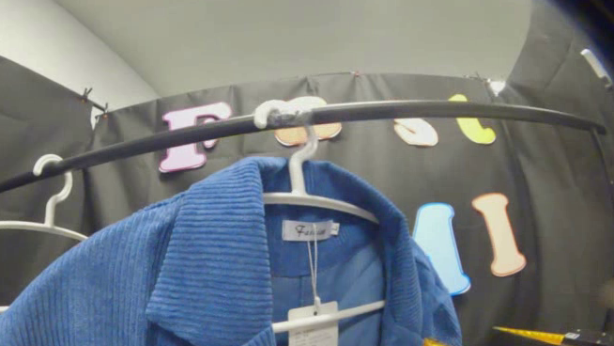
Question: Calculate the distance from the blue corduroy jacket located at (180, 327) to the black rail located at (396, 109). [m]
Answer: Roughly 0.254 meters.

Question: Estimate how far from the lens the blue corduroy jacket located at (180, 327) is. [m]
Answer: Roughly 0.115 meters.

Question: ok so the black rail located at (396, 109) and the point at (406, 93), which one is further away from the camera in this shot
Answer: The point at (406, 93).

Question: How far does the camera sit from the point at (99, 10)? [m]
Answer: Roughly 1.595 meters.

Question: Say how far the point at (220, 111) is from the point at (406, 93). [m]
Answer: Roughly 0.774 meters.

